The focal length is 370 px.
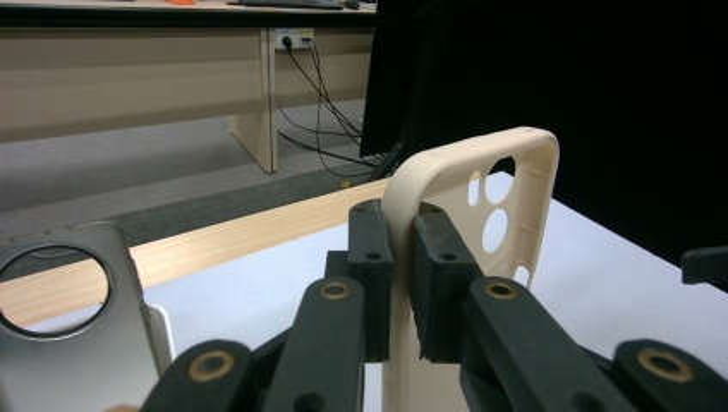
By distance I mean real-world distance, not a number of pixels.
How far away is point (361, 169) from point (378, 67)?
2.106 ft

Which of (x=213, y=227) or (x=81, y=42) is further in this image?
(x=81, y=42)

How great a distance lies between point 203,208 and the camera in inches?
63.55

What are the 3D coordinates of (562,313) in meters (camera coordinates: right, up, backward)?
(0.212, -0.114, -0.395)

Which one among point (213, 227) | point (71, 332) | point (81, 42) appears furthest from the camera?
point (81, 42)

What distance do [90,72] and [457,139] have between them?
133.6 centimetres

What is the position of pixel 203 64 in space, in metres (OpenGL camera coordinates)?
(-0.630, 0.560, -1.460)

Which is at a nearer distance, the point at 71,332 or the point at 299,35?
the point at 71,332

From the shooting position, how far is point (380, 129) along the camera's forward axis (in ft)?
5.33

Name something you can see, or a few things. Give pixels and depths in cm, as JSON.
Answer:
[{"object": "wall socket", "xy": [296, 38], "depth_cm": 154.7}]

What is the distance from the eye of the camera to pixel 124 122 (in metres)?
1.45

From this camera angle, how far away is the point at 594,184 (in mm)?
1015

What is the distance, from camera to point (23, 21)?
2.937 feet

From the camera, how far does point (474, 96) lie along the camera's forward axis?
1296 millimetres

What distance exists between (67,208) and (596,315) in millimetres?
1865

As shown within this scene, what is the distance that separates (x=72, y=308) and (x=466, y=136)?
4.170 ft

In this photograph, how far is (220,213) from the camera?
62.76 inches

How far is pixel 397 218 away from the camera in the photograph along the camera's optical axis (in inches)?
3.93
